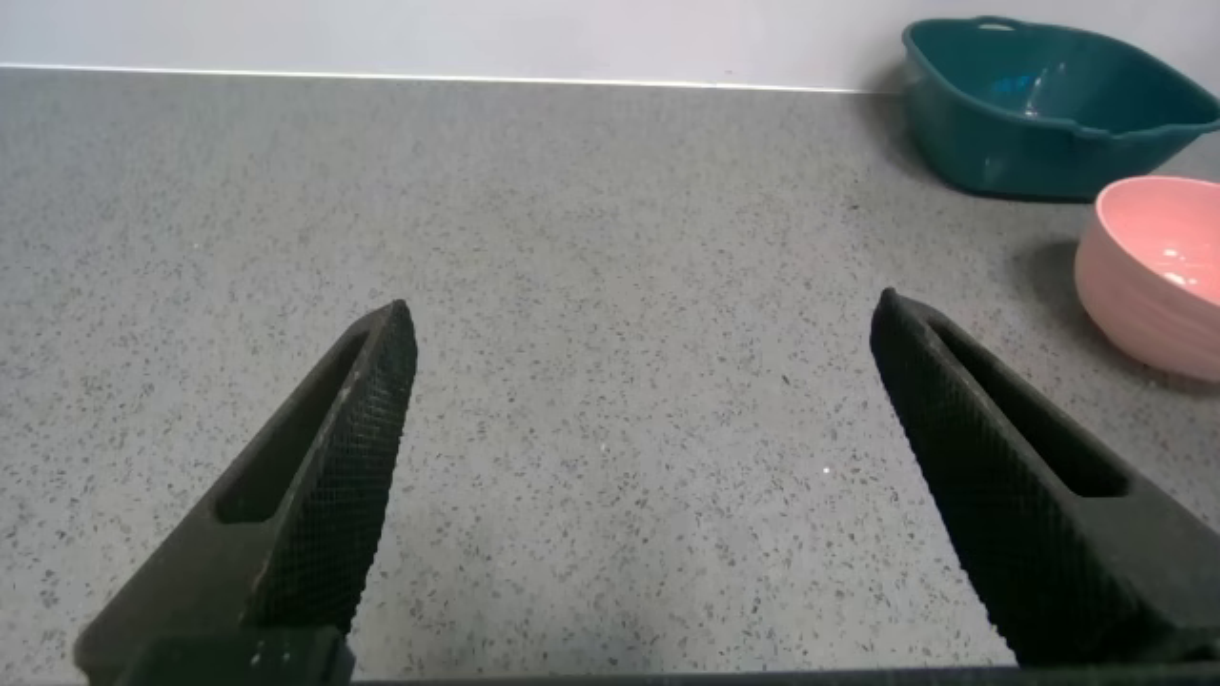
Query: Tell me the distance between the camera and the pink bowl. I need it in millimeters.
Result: 396mm
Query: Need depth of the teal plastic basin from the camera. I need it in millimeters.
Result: 588mm
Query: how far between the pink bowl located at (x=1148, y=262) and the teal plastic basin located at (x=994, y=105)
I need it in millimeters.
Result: 261mm
